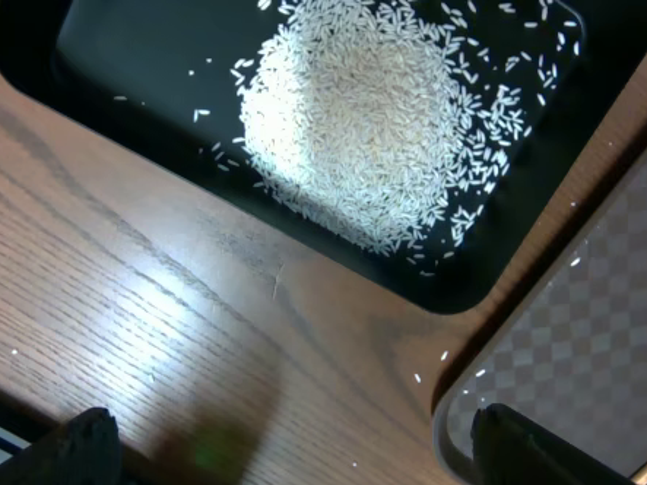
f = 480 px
Q: Tell me how to nudge the arm so it's aiming right at the black tray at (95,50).
A) right by 10 centimetres / down by 6 centimetres B) left by 10 centimetres / up by 6 centimetres C) right by 10 centimetres / up by 6 centimetres D) left by 10 centimetres / down by 6 centimetres
A: B
Q: how far do the fingers have to go forward to get to the black tray
A) 10 centimetres B) 20 centimetres C) 39 centimetres
A: B
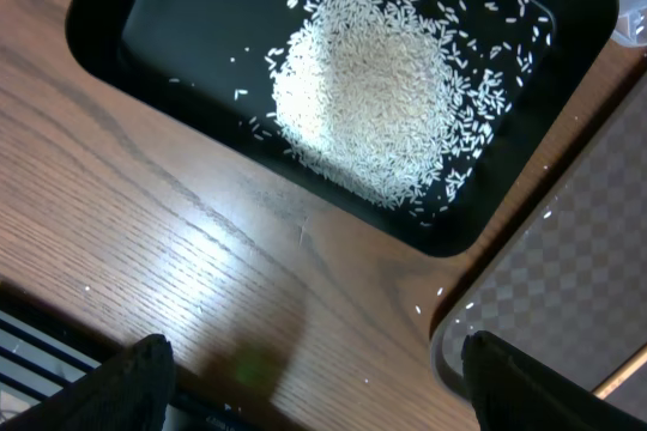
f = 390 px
Q: Tell me how to nudge the arm so it's aiming right at the black tray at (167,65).
A) left by 10 centimetres / up by 5 centimetres B) right by 10 centimetres / up by 5 centimetres C) left by 10 centimetres / down by 5 centimetres D) right by 10 centimetres / down by 5 centimetres
A: A
Q: how far do the fingers have to go forward to get to the black tray
A) 3 centimetres B) 10 centimetres C) 6 centimetres D) 20 centimetres
A: D
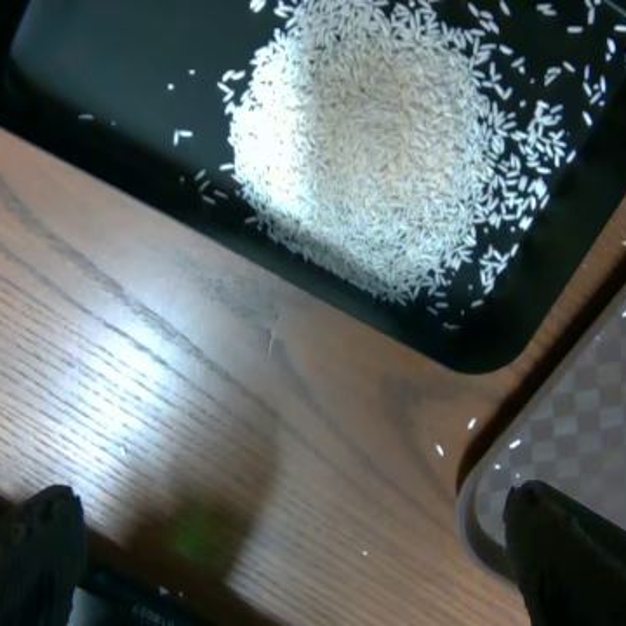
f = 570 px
Q: Tell me how to nudge the arm so it's aiming right at the black tray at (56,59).
A) left by 10 centimetres / up by 6 centimetres B) right by 10 centimetres / up by 6 centimetres C) right by 10 centimetres / down by 6 centimetres D) left by 10 centimetres / down by 6 centimetres
A: A
Q: how far do the fingers have to go forward to get to the black tray
A) 33 centimetres B) 20 centimetres
A: B
